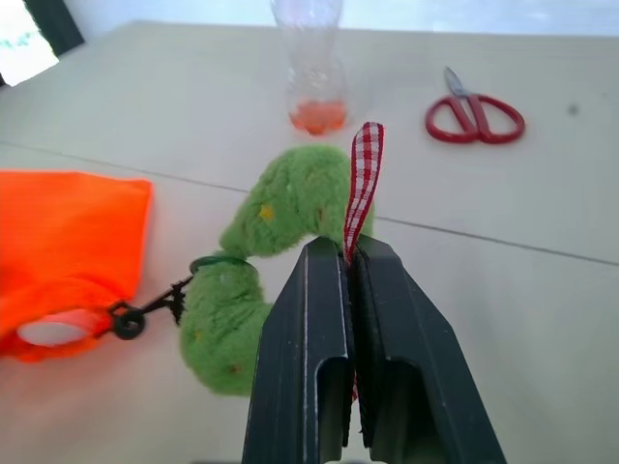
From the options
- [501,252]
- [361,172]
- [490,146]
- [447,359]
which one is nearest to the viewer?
[447,359]

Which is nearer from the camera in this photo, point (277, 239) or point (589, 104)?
point (277, 239)

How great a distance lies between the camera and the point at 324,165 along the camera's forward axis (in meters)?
0.107

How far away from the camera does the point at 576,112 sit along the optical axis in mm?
364

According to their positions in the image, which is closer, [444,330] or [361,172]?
[444,330]

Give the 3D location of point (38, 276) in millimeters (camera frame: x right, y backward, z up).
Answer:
(-184, -261, -31)

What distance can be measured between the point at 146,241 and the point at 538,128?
37.3 cm

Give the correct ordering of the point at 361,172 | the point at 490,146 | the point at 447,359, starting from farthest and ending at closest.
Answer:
the point at 490,146 → the point at 361,172 → the point at 447,359

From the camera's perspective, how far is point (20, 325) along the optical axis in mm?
230

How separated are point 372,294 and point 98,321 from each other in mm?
230

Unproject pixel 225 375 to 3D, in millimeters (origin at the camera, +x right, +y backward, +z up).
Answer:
(-22, -106, -40)

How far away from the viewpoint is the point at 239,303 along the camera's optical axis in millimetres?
115

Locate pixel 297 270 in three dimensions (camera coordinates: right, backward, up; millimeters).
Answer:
(-2, -82, -8)

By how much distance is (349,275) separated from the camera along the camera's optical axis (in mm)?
89

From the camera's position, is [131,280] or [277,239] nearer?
[277,239]

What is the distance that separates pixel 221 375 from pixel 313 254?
0.047 metres

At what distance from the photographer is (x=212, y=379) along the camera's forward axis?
10.7 cm

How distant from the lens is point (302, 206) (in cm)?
10.8

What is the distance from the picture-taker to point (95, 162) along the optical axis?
43.4 centimetres

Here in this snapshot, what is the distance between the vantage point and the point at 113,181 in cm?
34.9

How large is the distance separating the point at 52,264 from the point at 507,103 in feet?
1.425

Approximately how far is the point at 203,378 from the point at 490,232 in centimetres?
23.8

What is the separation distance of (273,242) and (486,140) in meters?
0.300
